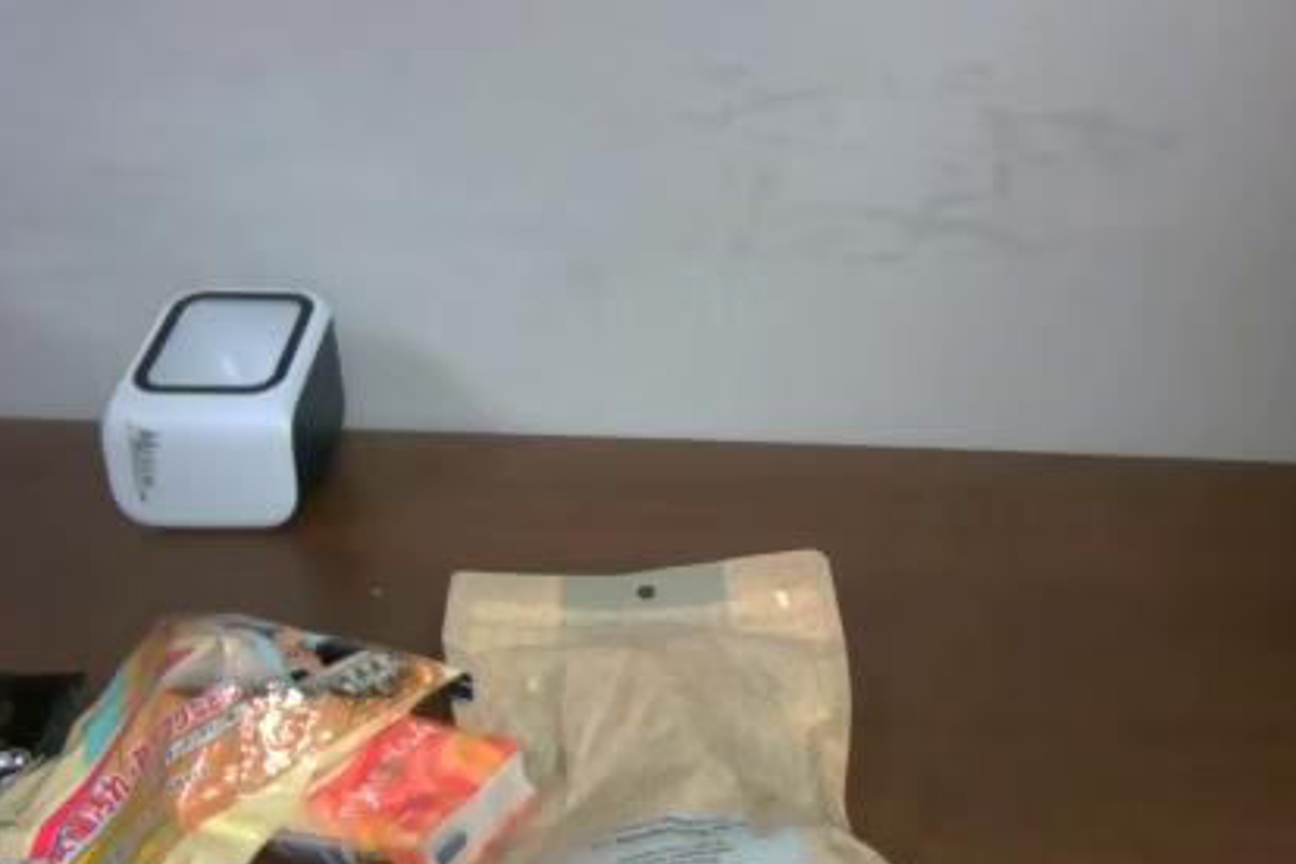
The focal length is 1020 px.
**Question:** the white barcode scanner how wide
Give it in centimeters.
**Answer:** The physical width of the white barcode scanner comes out to 11.6 cm.

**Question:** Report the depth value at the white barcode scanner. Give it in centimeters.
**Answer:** The photo places the white barcode scanner at a depth of 48.4 cm.

